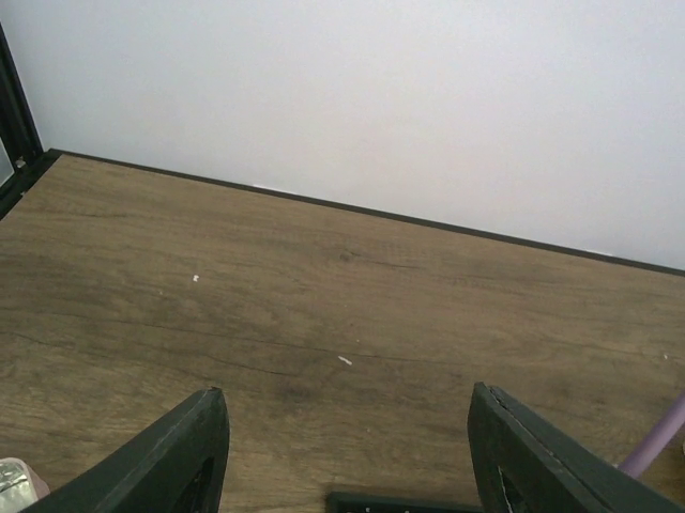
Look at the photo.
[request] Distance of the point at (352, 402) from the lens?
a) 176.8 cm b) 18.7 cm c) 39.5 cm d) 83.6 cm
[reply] c) 39.5 cm
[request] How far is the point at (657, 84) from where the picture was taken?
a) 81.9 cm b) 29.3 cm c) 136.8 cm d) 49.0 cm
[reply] d) 49.0 cm
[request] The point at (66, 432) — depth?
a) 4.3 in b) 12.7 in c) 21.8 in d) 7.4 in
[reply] b) 12.7 in
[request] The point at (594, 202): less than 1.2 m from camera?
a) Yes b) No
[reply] a) Yes
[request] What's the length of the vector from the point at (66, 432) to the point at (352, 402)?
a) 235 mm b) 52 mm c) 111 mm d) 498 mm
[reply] a) 235 mm
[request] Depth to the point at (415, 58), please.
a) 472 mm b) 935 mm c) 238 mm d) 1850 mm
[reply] a) 472 mm
